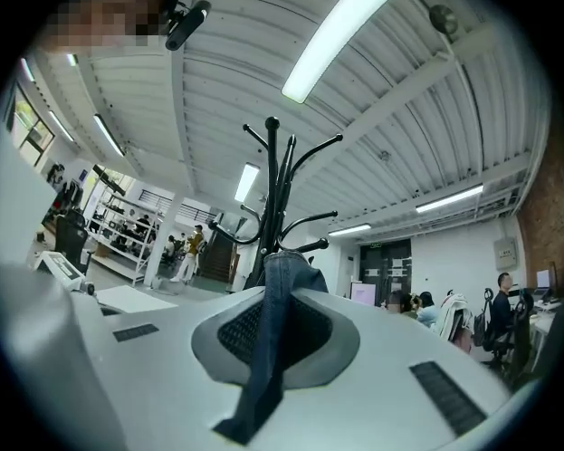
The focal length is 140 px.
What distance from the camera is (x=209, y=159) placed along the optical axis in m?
2.261

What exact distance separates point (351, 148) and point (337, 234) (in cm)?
221.4

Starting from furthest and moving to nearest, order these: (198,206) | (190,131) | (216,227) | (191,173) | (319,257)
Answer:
1. (198,206)
2. (319,257)
3. (191,173)
4. (190,131)
5. (216,227)

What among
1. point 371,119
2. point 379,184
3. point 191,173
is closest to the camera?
point 371,119

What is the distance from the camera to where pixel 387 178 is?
183.7 centimetres

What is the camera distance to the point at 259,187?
2903 mm

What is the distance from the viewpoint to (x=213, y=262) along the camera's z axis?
5490mm

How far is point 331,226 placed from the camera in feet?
13.362

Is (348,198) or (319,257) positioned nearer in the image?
(348,198)

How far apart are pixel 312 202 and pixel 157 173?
435.8 cm

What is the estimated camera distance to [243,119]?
1433 millimetres

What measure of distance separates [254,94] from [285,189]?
154.2cm

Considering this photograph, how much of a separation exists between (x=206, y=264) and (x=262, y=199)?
176.45 inches

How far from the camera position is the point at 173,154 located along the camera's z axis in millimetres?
2173

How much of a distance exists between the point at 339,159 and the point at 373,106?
0.879 meters

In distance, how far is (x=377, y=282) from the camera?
3.735 metres

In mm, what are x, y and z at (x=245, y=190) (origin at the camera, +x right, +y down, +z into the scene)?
(-630, -605, 2287)

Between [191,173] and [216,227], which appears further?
[191,173]

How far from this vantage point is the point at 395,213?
238.4cm

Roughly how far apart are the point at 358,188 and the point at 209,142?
2.696 metres

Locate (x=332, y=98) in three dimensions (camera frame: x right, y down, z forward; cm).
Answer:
(51.5, -127.7, 102.2)

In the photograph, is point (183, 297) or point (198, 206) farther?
point (198, 206)

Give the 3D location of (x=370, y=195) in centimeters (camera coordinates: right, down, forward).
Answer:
(172.2, -57.9, 235.1)
